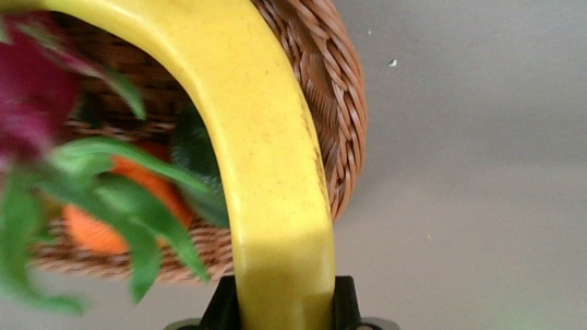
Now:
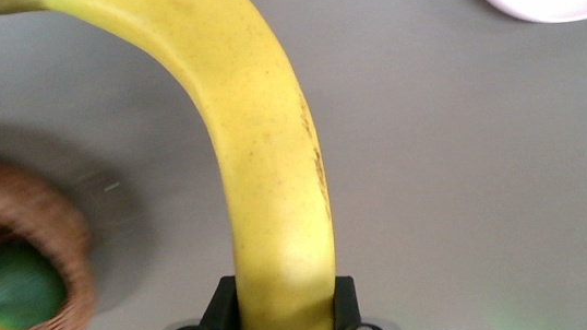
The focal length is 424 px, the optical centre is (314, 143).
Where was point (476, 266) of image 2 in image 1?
out of view
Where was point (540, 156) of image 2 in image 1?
out of view
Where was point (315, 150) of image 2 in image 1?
moved
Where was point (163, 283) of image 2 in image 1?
[371, 223]
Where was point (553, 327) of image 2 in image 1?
out of view
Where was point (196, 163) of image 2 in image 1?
[538, 70]
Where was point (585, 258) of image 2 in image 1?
out of view
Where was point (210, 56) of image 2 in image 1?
moved
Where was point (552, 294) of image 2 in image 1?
out of view
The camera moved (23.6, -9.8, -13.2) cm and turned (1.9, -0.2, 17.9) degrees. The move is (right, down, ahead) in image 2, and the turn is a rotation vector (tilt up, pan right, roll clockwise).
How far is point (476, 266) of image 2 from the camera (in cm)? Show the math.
In image 1: out of view, so can't triangulate
Depth by eye ~ 50.2 cm
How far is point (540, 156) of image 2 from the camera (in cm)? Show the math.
In image 1: out of view, so can't triangulate
Depth by eye ~ 43.5 cm
